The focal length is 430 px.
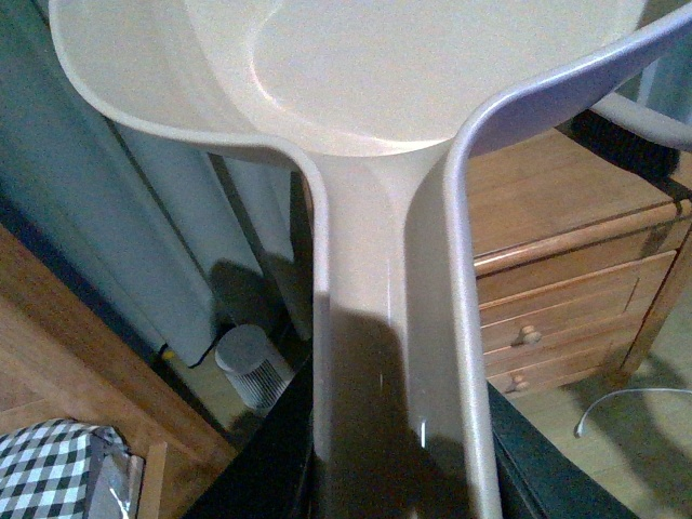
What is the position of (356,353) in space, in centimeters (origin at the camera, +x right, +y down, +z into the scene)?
(0.2, 1.7, 8.3)

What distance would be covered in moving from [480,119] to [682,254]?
0.616m

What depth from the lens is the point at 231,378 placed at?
32.99 inches

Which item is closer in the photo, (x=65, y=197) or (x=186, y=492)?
(x=186, y=492)

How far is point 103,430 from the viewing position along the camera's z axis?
0.440 m

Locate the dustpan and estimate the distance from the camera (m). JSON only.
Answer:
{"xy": [431, 64], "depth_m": 0.161}

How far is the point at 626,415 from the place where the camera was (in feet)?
2.583

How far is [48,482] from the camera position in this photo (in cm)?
39.6

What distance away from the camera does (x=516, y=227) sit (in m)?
0.487

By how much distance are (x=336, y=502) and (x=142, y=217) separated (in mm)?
823

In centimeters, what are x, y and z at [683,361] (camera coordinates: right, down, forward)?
(65.7, 18.7, 83.1)

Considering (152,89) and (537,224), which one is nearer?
(152,89)

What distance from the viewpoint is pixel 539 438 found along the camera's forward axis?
0.076m

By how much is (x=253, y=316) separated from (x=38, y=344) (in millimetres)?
589

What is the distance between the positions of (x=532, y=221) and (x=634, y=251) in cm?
14.6

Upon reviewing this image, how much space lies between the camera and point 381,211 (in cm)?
10.3

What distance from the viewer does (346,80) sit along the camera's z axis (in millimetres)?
172
